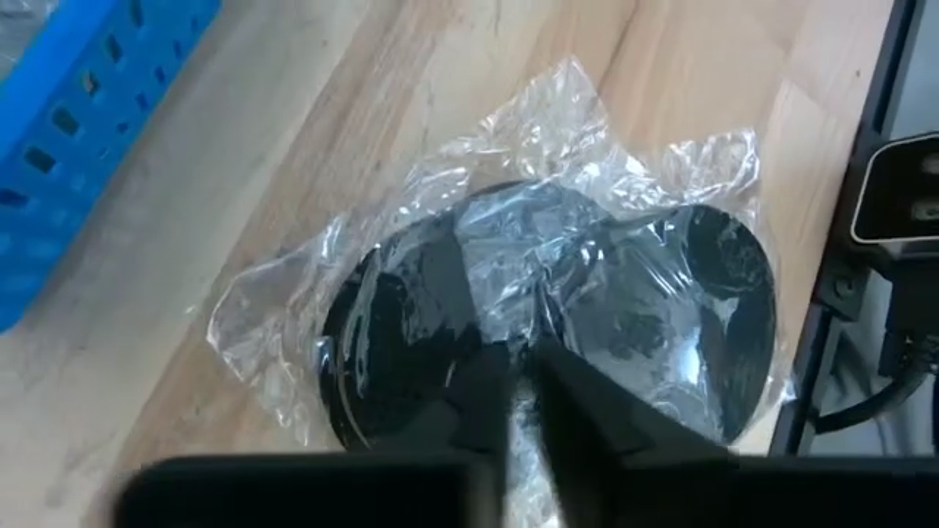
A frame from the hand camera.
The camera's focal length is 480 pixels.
[INFO] gripper-frame in-plane fingertip move to the crinkled wrap located at (578, 207) (cm; count right and up as positive): [+1.9, +2.7]
[INFO] remaining stroke from the fingertips to the crinkled wrap located at (578, 207) (cm): 3.3
